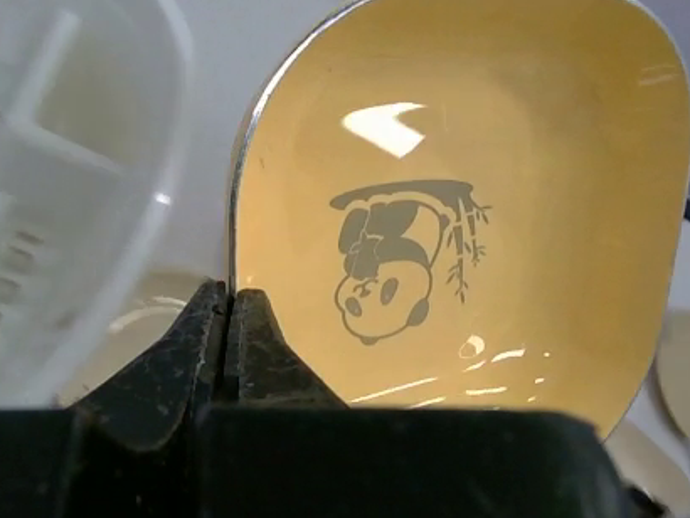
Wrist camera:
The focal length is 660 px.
(1) Could you estimate how far the surface at 657,118 is from the camera?
Solution: About 210 mm.
(2) Could you estimate how far the surface at 670,380 is from the camera?
Solution: About 719 mm.
(3) Could you estimate how far the surface at 441,145 is from the camera?
Solution: About 207 mm.
